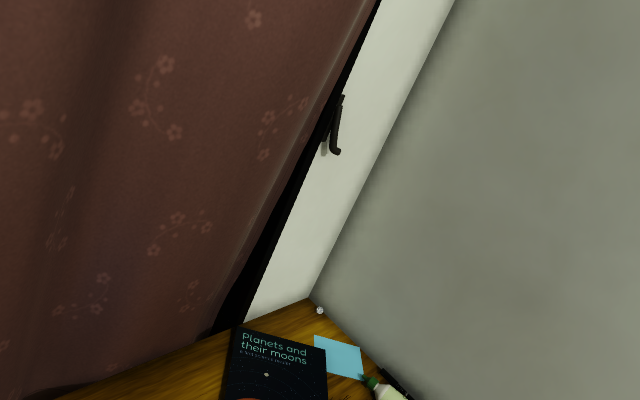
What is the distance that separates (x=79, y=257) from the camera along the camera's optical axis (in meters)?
0.505

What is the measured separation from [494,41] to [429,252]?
12.64 inches

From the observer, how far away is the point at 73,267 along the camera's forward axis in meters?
0.509

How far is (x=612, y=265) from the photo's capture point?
0.593 meters

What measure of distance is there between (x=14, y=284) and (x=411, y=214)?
54.2 cm

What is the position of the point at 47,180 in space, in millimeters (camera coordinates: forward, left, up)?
(364, 207, 15)

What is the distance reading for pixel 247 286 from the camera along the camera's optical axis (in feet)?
2.442

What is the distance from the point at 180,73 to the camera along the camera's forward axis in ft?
1.387

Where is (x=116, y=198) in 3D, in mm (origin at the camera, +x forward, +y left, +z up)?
(479, 204, 2)

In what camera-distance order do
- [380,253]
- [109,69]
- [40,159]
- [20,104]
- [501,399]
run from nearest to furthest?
1. [20,104]
2. [40,159]
3. [109,69]
4. [501,399]
5. [380,253]

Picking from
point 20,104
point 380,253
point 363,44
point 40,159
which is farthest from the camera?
point 380,253

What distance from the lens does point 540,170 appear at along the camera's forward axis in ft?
2.082

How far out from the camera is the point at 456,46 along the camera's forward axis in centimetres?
68.9

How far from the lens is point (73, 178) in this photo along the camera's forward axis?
1.358 ft

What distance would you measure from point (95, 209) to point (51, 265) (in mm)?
67

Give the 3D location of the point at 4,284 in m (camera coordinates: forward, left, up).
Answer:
(0.397, 0.261, -0.070)

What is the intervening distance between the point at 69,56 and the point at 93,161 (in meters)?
0.144

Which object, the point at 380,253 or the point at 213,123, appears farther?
the point at 380,253

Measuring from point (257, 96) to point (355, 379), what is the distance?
0.526m

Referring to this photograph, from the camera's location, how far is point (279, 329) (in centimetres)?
81.7

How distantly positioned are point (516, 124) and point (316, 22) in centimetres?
34.8

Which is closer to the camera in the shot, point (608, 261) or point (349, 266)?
point (608, 261)

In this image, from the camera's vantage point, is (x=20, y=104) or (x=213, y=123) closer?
(x=20, y=104)
